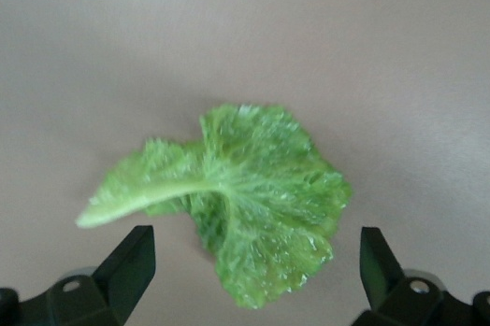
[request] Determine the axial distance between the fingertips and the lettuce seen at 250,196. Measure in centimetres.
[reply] 7.7 cm forward.
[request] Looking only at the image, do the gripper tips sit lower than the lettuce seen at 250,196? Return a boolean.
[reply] True.
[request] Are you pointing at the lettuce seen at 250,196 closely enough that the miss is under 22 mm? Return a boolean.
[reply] True
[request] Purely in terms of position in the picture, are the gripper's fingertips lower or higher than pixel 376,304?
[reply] Higher.
